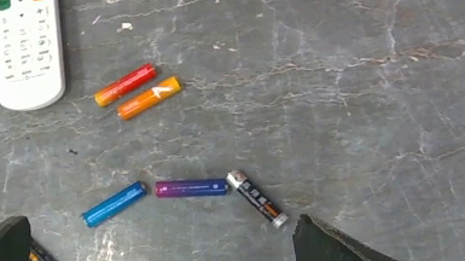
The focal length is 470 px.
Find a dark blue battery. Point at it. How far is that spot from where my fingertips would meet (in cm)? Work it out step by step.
Where the fingertips would meet: pixel (159, 226), depth ≈ 14.9 cm
Dark blue battery: pixel (133, 192), depth ≈ 29.0 cm
Ahead = object depth - fingertip depth = 29.0 - 14.9 = 14.1 cm
Right of the fingertips ≈ -1.8 cm
Down from the fingertips ≈ -0.3 cm
Total distance = √(ahead² + right² + down²) = √(14.1² + (-1.8)² + (-0.3)²) = 14.2 cm
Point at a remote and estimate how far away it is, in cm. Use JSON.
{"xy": [25, 7], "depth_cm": 31.5}
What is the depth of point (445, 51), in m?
0.278
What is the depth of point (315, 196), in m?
0.278
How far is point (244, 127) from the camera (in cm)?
29.4
